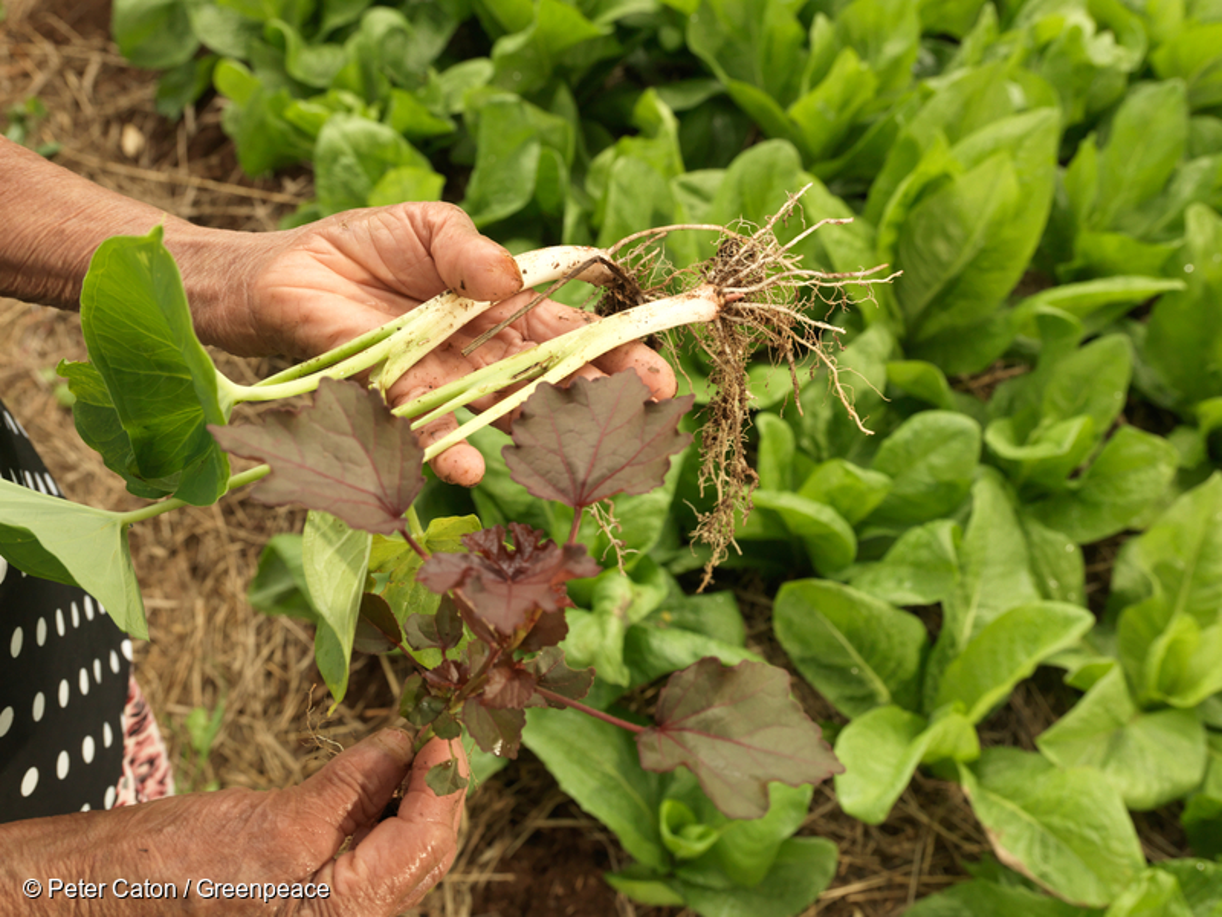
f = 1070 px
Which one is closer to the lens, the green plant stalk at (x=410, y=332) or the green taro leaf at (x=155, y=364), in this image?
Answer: the green taro leaf
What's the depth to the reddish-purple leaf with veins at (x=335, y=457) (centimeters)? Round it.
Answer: about 32 centimeters
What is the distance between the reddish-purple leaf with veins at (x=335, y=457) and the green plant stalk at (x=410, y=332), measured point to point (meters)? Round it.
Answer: about 0.13 meters
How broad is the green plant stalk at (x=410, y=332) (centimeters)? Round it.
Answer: about 2 centimeters
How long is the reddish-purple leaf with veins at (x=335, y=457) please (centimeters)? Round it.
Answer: about 7 centimeters
